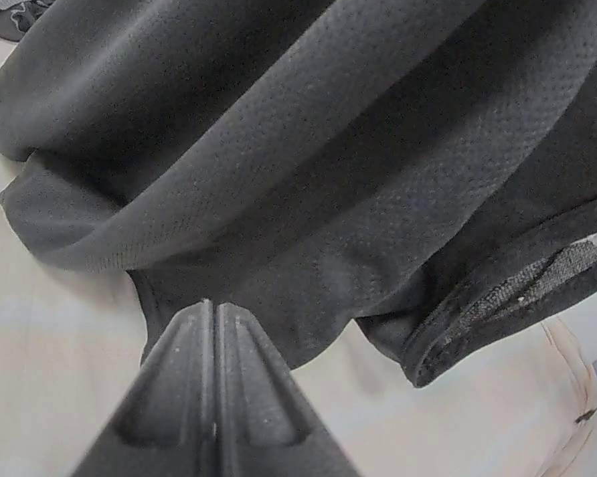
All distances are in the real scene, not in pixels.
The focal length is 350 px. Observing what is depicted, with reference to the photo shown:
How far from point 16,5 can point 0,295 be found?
300mm

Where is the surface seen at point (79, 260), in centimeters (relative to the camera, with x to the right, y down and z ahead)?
(-9.6, 1.5, 13.9)

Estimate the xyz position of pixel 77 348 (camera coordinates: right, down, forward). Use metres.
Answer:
(-0.098, 0.057, 0.143)

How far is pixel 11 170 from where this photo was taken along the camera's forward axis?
16.7cm

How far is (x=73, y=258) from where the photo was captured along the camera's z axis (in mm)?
141

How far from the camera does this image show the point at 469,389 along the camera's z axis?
302mm

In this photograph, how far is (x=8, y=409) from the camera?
10.8 cm

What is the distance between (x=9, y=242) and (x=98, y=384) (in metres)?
0.087

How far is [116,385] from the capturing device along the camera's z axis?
0.479 feet

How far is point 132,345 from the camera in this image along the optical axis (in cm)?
16.3

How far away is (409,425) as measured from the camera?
0.776 feet

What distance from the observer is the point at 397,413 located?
23.9 centimetres

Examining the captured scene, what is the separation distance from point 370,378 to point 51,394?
0.194 metres

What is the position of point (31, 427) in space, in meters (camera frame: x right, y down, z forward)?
(-0.098, 0.085, 0.111)

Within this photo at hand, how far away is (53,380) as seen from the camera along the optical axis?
5.02 inches
